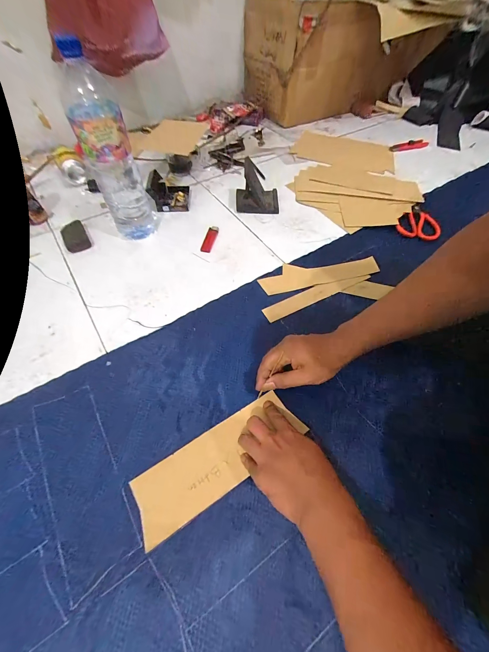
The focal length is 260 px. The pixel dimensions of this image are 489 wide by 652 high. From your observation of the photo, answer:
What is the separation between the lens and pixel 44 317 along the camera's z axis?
0.49 m

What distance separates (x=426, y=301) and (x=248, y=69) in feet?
4.09

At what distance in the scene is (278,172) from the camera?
0.80 m

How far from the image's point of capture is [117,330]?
0.48 m

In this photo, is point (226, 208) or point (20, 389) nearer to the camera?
point (20, 389)

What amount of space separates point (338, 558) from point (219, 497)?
0.565 ft

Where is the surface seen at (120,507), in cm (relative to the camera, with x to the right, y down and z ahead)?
(-15.8, 23.1, 33.5)

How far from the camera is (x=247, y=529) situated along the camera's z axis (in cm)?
32.9

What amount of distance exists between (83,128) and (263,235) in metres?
0.39

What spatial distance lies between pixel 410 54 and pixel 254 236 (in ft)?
3.32

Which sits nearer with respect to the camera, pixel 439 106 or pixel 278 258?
pixel 278 258

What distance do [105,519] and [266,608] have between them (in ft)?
0.71

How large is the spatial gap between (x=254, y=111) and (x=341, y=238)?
28.41 inches

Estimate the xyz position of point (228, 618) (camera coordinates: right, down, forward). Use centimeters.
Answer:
(-1.7, 32.2, 28.9)

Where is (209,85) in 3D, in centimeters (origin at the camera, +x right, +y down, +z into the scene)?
(-13.8, -94.9, 103.4)

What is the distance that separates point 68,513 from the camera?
33.0 cm

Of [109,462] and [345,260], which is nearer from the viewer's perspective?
[109,462]

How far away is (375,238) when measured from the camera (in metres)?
0.63

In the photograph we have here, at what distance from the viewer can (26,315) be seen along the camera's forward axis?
0.49 m

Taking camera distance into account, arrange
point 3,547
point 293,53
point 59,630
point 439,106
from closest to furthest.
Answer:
point 59,630, point 3,547, point 293,53, point 439,106

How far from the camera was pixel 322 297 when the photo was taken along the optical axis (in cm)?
53.1

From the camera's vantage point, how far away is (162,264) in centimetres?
56.5

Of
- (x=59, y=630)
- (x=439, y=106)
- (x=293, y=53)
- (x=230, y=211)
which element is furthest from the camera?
(x=439, y=106)
